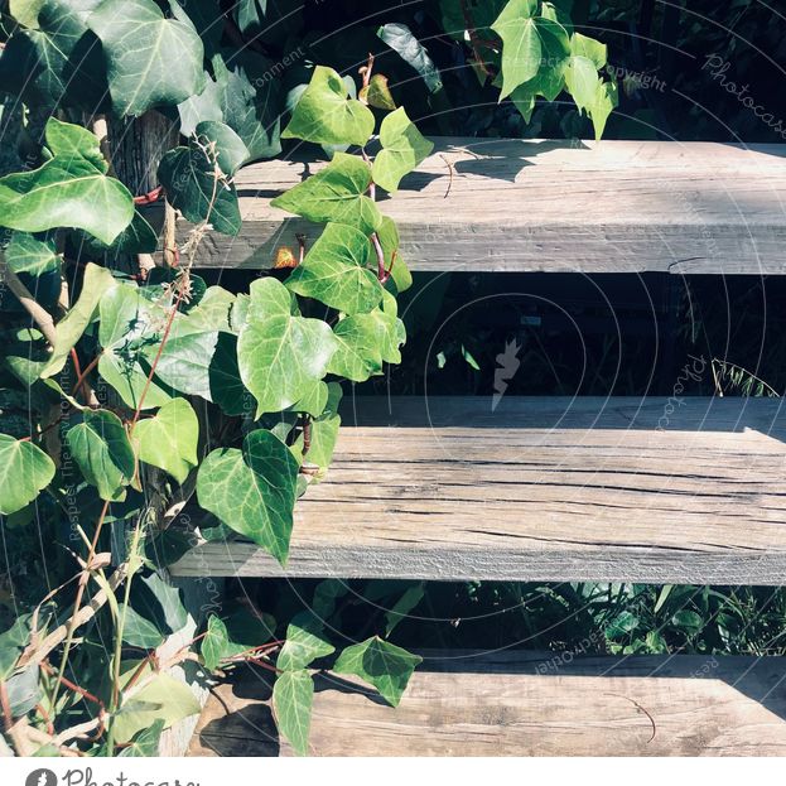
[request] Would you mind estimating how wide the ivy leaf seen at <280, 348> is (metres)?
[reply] 0.07
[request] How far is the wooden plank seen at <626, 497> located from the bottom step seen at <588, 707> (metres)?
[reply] 0.26
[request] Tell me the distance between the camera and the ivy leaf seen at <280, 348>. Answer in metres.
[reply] 1.24
